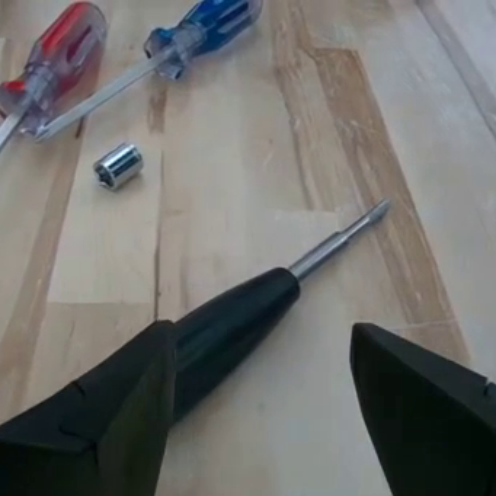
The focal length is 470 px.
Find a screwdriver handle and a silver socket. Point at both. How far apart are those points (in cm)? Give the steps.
Screwdriver handle: at (184, 42), depth: about 28.6 cm
Silver socket: at (117, 168), depth: about 23.2 cm
Offset across the image: about 9.2 cm
Depth offset = 28.6 - 23.2 = 5.4 cm
Total distance = sqrt(offset across the image^2 + depth offset^2) = sqrt(9.2^2 + 5.4^2) = 10.7 cm
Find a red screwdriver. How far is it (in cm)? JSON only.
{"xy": [72, 42], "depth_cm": 27.1}
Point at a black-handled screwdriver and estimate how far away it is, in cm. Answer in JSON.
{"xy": [223, 329], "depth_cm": 17.1}
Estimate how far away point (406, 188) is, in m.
0.258
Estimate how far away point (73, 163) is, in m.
0.245
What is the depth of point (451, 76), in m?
0.331
